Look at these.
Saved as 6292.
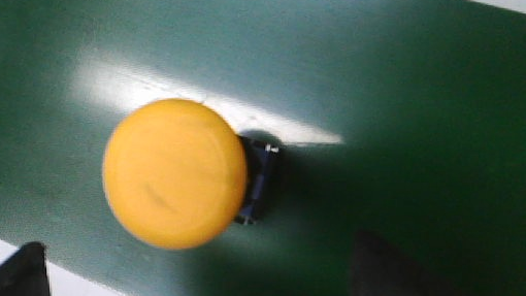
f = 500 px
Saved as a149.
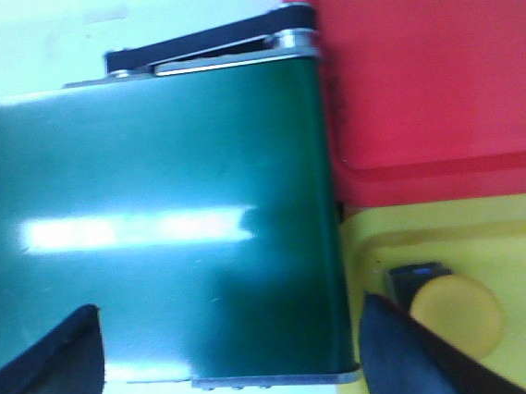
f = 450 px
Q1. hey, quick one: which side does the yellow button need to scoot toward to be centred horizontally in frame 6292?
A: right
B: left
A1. A

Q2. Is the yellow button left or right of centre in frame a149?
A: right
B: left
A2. A

